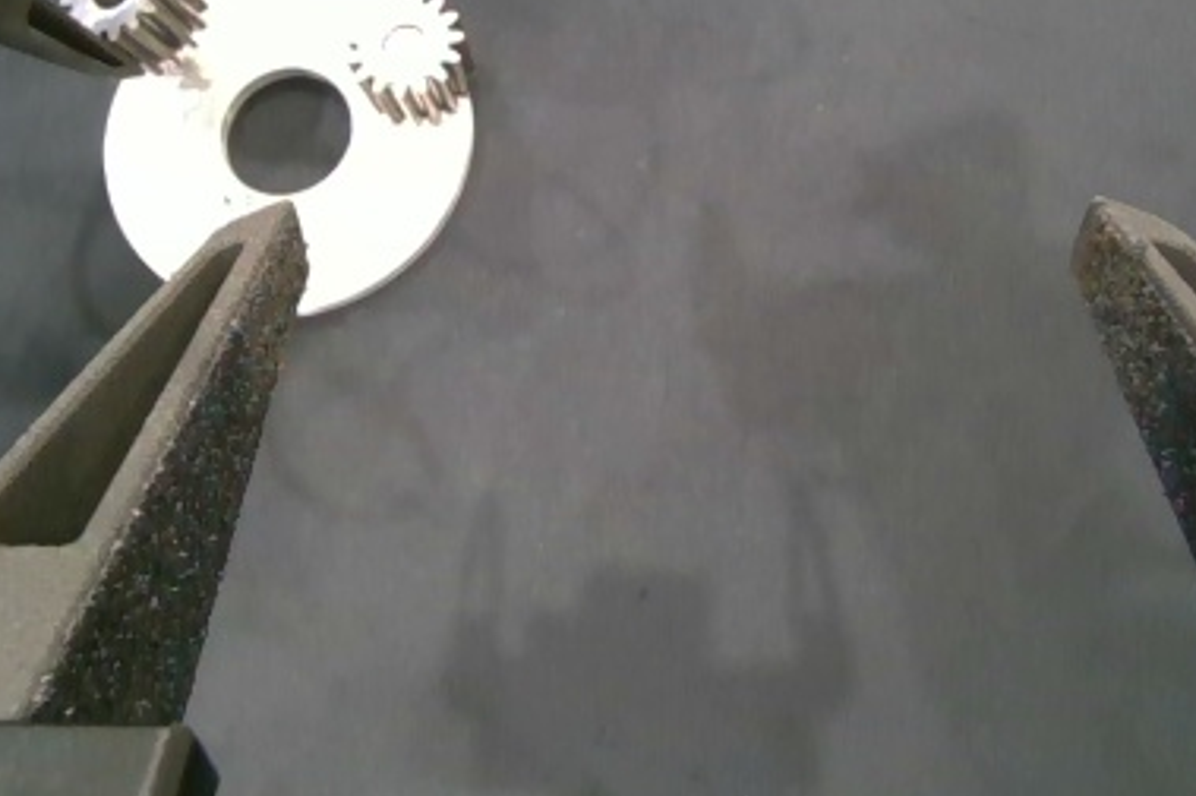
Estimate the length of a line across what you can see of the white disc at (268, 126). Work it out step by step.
Physical span ≈ 13.9 cm
Edge pixels: (120, 86), (464, 180)
Apparent span = √((464 - 120)² + (180 - 86)²) = 357 px
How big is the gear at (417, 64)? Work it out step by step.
Physical span ≈ 4.1 cm
Edge pixels: (373, 102), (460, 29)
Apparent span = √((460 - 373)² + (102 - 29)²) = 114 px
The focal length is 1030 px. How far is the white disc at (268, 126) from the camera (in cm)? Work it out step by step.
Depth = focal length × physical span / apparent span = 1030 × 13.9 / 357 = 40.1 cm
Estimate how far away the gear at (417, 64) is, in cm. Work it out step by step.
Depth = focal length × physical span / apparent span = 1030 × 4.1 / 114 = 37.0 cm
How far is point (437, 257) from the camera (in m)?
0.373
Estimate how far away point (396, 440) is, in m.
0.357
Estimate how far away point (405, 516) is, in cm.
35.1
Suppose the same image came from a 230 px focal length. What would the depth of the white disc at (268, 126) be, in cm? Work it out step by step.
Depth = focal length × physical span / apparent span = 230 × 13.9 / 357 = 9.0 cm
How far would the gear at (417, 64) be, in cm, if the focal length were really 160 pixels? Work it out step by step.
Depth = focal length × physical span / apparent span = 160 × 4.1 / 114 = 5.8 cm
